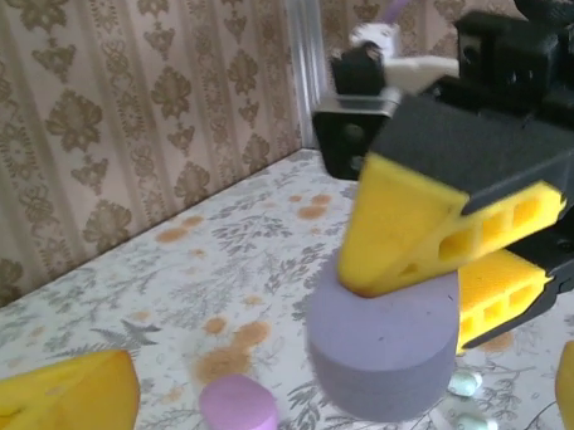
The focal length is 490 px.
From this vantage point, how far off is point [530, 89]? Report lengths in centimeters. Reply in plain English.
About 14.4 cm from the camera.

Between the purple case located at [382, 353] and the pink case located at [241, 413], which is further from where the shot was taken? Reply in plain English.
Farther: the pink case

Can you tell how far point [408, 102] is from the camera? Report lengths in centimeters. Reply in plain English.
I'd estimate 15.3 cm.

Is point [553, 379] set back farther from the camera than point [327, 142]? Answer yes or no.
Yes.

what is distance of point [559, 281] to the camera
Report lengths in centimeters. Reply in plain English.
Point [559, 281] sits about 16.3 cm away.

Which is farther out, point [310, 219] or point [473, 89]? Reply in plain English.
My answer is point [310, 219].

